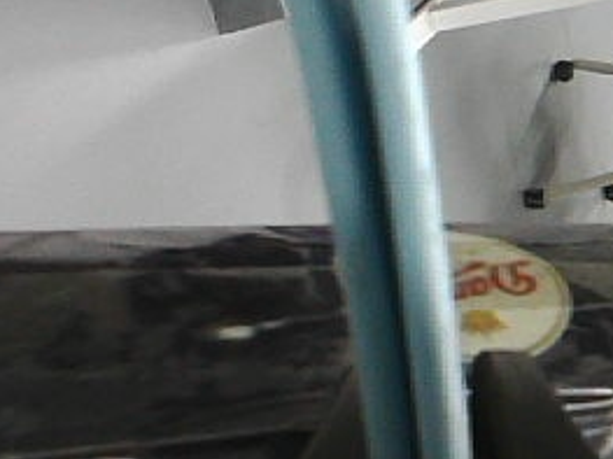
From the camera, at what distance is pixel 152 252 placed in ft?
0.495

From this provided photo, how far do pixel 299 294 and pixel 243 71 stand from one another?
5.431 feet

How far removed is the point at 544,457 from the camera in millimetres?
92

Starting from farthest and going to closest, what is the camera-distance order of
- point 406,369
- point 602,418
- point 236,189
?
1. point 236,189
2. point 602,418
3. point 406,369

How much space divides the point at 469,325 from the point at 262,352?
0.028 metres

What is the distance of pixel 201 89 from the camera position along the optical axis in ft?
5.550

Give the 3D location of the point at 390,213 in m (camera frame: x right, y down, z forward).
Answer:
(0.007, -0.001, 0.090)

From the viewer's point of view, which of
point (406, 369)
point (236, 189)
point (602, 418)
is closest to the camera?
point (406, 369)

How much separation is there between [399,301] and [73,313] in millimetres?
61

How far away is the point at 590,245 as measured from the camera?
0.166m

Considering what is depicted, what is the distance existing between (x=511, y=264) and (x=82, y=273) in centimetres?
5.7

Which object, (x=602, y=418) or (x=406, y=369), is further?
(x=602, y=418)

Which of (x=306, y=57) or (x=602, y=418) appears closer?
(x=306, y=57)

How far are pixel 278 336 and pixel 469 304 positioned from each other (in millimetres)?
26

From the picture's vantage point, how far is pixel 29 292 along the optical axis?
0.143 metres

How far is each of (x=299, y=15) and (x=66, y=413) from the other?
60 mm

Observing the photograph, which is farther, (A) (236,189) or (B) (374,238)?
(A) (236,189)

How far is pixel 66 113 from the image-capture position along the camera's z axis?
1.462 m

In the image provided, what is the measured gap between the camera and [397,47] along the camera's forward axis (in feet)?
0.290

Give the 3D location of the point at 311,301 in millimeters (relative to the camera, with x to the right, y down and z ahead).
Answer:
(1, 9, 146)

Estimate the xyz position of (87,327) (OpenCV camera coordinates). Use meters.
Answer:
(-0.025, 0.011, 0.140)

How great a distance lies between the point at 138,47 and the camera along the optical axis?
1577 mm

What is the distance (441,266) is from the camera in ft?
0.303
